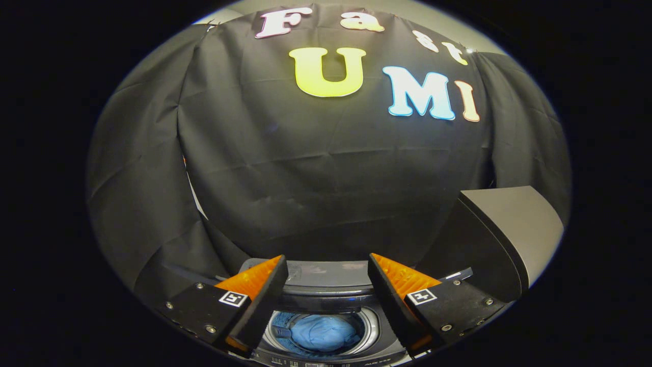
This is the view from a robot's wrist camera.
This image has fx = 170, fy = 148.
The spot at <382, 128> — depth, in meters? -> Maybe 0.585 meters.
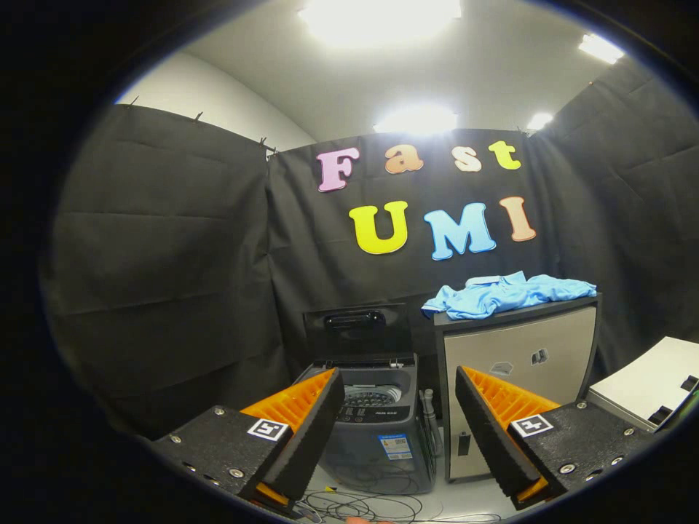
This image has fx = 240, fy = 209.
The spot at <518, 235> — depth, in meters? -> Maybe 1.074 meters.
